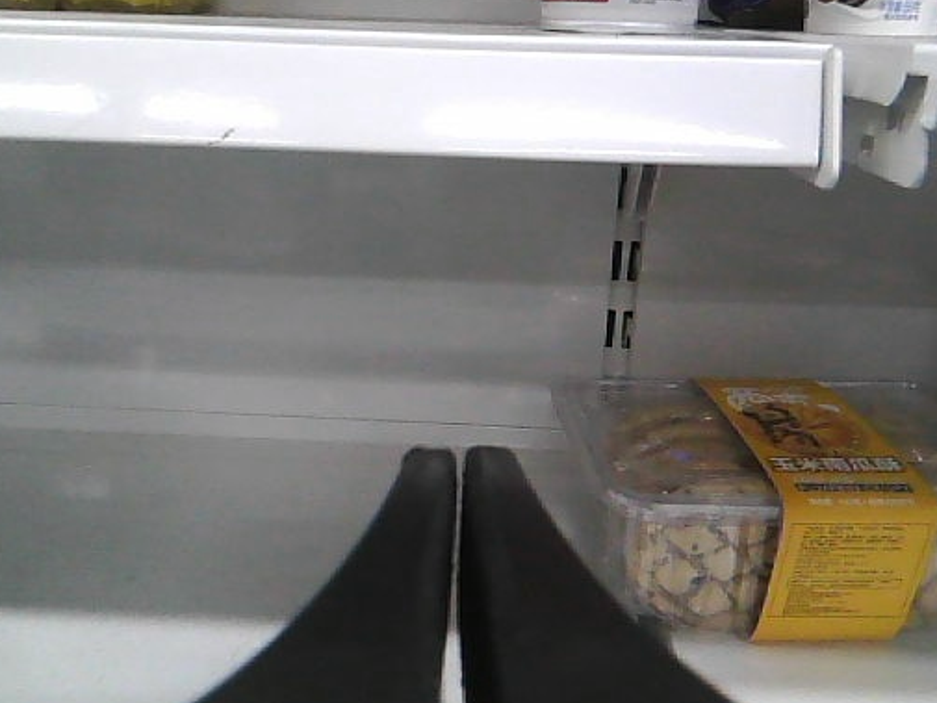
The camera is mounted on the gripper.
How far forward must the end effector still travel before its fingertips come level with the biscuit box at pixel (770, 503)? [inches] 9.6 inches
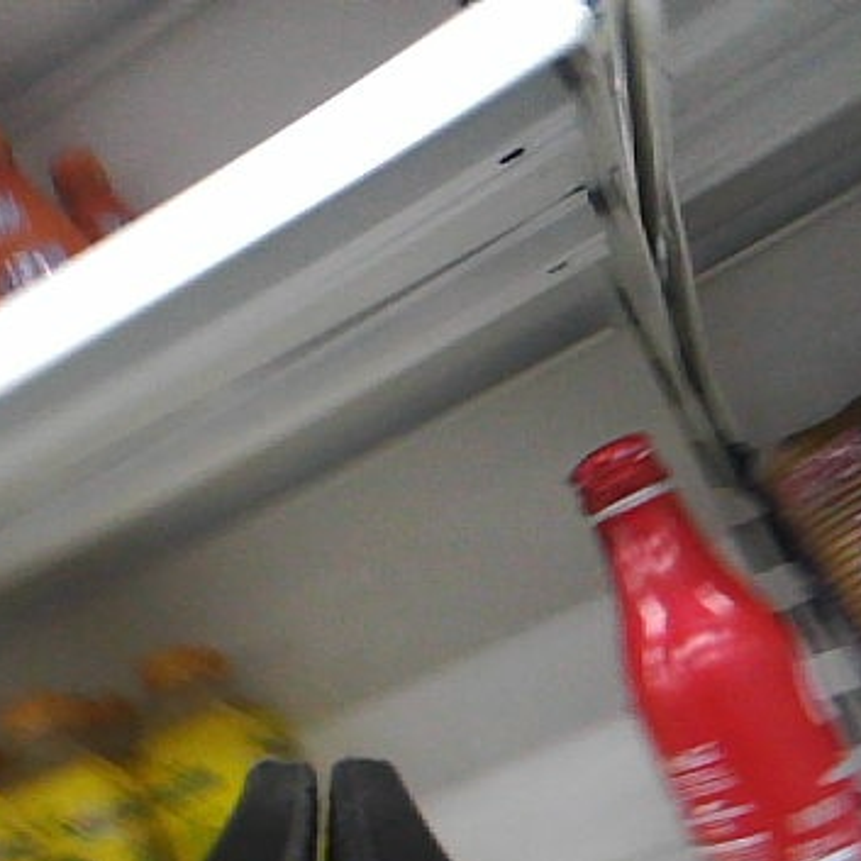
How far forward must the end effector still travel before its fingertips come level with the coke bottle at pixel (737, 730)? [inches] 8.4 inches
